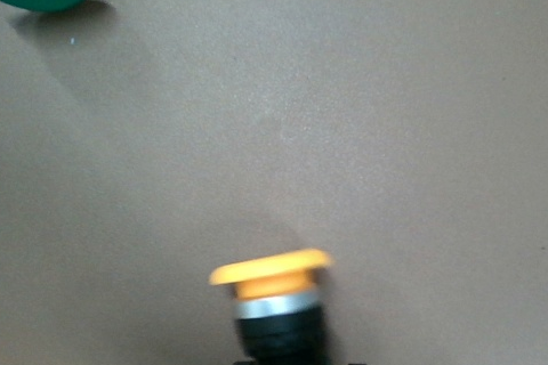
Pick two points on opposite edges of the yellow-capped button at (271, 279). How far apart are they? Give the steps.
True size ≈ 1.3 cm
Edge pixels: (267, 256), (275, 295)
Apparent size = sqrt((275 - 267)^2 + (295 - 256)^2) = 40 px
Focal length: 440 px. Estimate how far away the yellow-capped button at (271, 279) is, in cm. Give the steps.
Depth = focal length * true size / apparent size = 440 * 1.3 / 40 = 14.3 cm
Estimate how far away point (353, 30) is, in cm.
17.3
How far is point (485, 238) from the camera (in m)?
0.17
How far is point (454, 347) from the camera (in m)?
0.17
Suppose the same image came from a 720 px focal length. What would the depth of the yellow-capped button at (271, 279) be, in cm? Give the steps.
Depth = focal length * true size / apparent size = 720 * 1.3 / 40 = 23.4 cm
